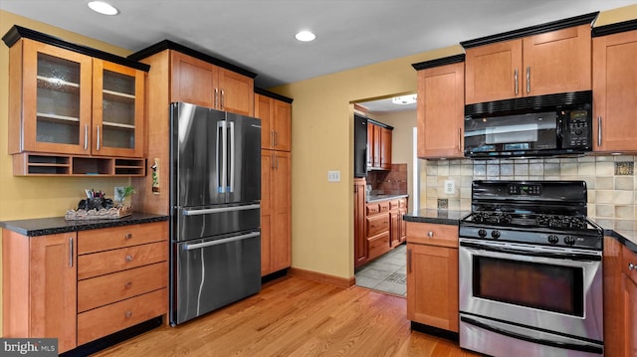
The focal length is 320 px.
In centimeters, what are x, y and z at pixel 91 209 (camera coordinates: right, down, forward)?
(-179, 24, 252)

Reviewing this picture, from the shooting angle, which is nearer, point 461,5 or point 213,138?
point 461,5

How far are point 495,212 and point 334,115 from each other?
1.92 metres

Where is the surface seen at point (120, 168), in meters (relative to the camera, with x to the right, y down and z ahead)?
(-1.66, -0.08, 2.71)

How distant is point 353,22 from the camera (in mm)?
2457

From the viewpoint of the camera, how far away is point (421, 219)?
246 cm

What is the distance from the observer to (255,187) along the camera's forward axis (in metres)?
3.22

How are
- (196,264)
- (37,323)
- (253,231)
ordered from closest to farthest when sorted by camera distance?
(37,323)
(196,264)
(253,231)

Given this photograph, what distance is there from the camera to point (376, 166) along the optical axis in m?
5.28

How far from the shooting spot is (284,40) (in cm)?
278

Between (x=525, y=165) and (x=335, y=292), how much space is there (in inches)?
84.2

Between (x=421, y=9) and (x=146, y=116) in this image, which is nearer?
(x=421, y=9)

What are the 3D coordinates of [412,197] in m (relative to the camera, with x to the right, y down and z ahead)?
(1.67, 0.34, 5.70)

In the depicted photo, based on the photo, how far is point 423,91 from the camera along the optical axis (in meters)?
2.72

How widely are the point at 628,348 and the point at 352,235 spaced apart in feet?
7.66

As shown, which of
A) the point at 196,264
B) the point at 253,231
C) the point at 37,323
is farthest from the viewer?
the point at 253,231

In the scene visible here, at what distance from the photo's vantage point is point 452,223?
2.32 m

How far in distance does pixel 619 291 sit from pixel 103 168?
368 centimetres

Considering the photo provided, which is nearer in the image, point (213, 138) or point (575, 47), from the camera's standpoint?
point (575, 47)

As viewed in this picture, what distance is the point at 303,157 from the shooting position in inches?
154

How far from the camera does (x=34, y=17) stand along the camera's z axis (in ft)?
7.74

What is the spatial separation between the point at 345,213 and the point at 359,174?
75cm

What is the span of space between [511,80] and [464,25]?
57cm
